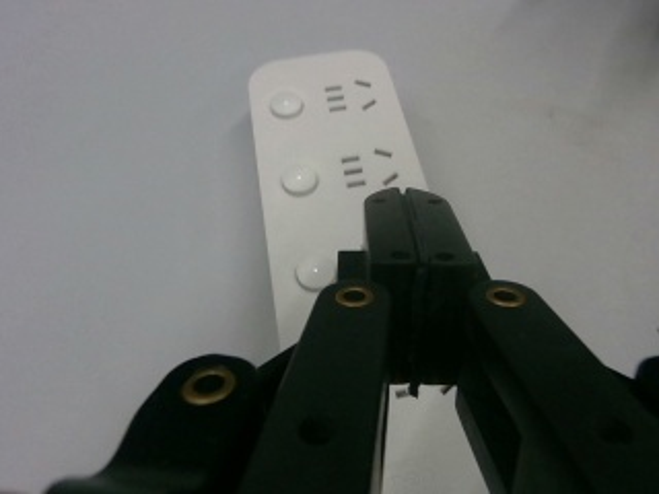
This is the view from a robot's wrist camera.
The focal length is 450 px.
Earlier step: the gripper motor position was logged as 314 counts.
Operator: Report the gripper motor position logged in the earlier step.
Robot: 314 counts
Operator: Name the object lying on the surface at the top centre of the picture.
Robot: It is a white power strip.
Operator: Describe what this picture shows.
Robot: A black robotic gripper with closed fingers is positioned over a white power strip with round buttons and sockets, lying on a pale surface.
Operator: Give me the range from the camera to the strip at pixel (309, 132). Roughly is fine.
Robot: That's 0.20 m.
